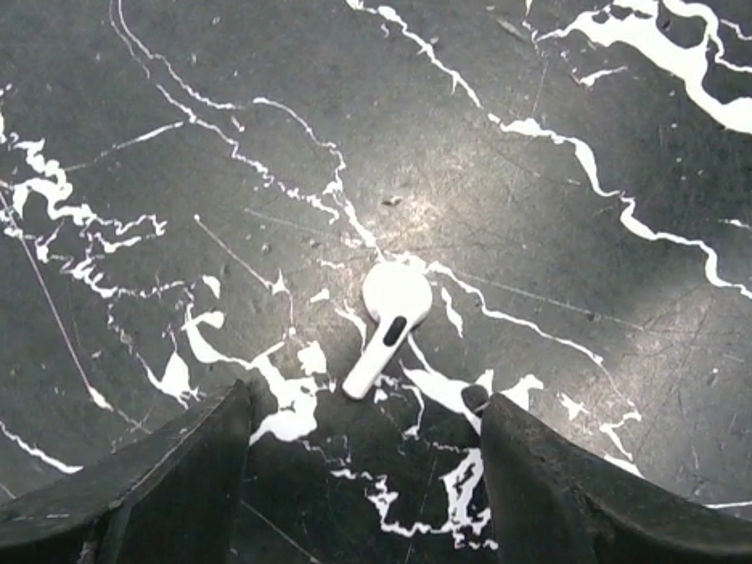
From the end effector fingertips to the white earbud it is 29 millimeters.
